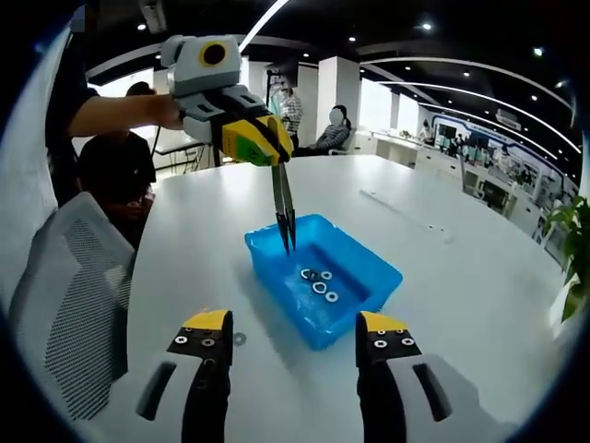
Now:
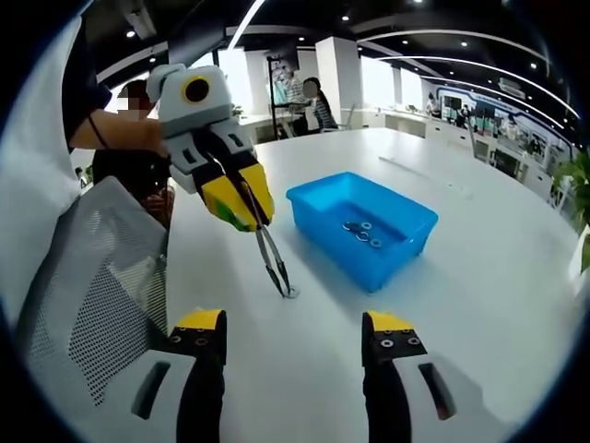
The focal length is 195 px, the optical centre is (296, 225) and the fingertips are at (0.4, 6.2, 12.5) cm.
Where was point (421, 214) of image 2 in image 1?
[385, 273]
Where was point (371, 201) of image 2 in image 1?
[337, 249]
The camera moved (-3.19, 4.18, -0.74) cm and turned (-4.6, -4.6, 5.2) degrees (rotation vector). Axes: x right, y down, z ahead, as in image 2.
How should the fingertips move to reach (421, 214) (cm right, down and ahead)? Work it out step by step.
Same point in image 1: (385, 273)
Lens distortion: too large to triangulate
Estimated depth ~ 20.5 cm
Right of the camera ~ 15.4 cm
Down from the camera ~ -1.4 cm
From the fingertips = (right, down, depth) - fingertips = (15.4, -1.4, 20.5) - (0.4, 6.2, 12.5) = (15.0, -7.6, 8.0) cm
Between the fingers? no
